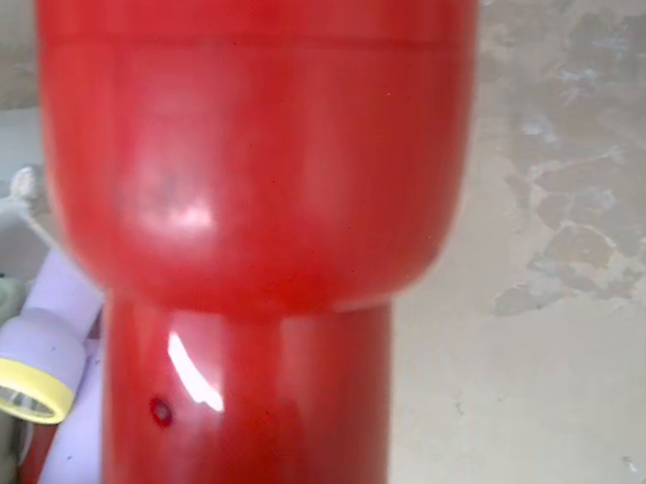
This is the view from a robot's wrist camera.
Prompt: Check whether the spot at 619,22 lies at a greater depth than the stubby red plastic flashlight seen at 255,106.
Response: yes

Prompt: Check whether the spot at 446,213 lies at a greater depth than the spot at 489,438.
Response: no

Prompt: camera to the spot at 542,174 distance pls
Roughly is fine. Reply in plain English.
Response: Close to 35 cm.

